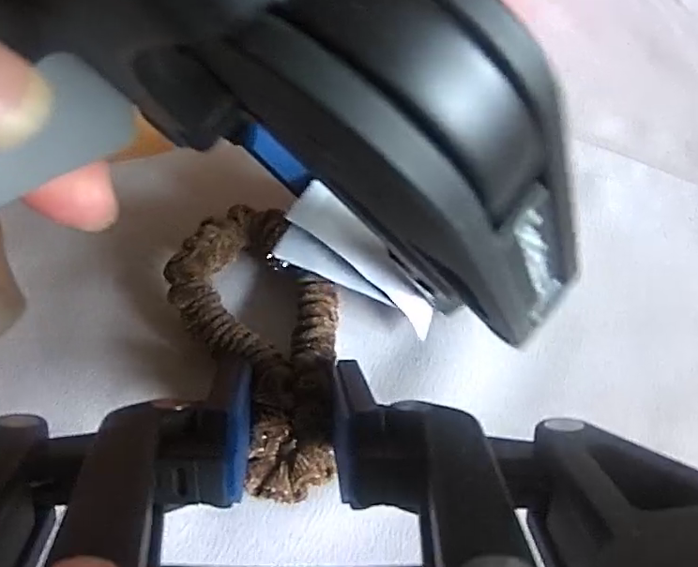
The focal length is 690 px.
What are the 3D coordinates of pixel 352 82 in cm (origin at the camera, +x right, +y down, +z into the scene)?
(0.0, -1.8, 6.1)

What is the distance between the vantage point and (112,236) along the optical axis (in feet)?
0.66

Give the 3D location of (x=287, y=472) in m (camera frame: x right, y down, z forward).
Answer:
(-0.012, 0.037, 0.134)

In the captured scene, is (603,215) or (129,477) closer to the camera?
(129,477)

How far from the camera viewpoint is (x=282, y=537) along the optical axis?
149 mm

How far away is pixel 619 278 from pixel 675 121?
0.11m

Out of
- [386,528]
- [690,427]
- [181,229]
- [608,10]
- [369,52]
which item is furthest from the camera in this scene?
[608,10]

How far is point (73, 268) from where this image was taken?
0.19m

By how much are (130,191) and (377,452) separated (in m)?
0.15

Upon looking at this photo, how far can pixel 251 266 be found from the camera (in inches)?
7.73

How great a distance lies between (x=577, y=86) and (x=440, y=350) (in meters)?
0.16

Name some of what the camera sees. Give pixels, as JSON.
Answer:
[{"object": "brown scrunchie", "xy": [257, 322]}]

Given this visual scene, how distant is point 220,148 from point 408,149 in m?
0.18

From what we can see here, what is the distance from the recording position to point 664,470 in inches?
3.08

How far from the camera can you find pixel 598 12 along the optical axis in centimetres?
33.0

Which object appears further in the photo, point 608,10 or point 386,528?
point 608,10

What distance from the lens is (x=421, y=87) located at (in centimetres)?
6.2

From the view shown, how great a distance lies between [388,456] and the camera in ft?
0.32
